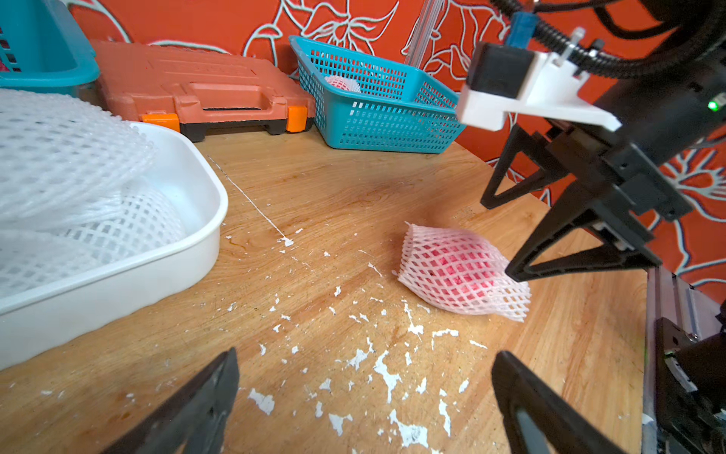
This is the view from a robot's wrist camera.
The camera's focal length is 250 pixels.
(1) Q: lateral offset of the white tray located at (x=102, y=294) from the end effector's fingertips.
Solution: 158mm left.
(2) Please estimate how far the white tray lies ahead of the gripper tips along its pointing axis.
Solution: 54mm.
